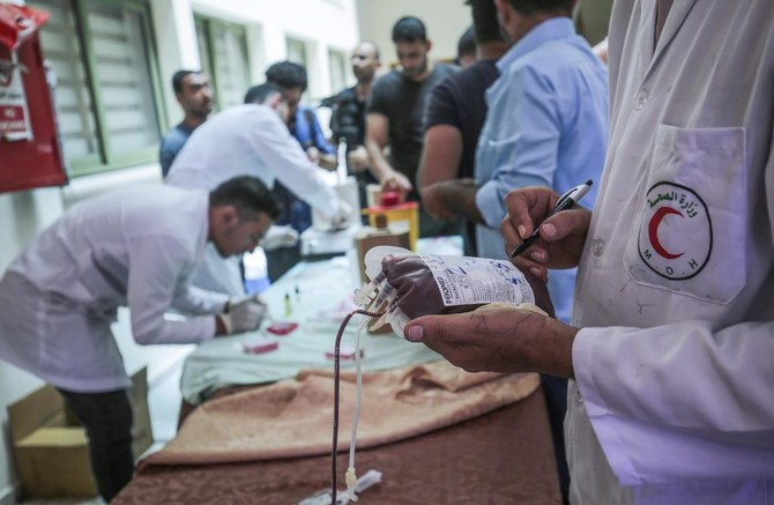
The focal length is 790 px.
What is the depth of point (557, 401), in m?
1.89
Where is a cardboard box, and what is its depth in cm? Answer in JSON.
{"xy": [65, 442], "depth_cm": 266.9}
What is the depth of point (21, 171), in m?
2.63
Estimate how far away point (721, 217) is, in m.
1.06
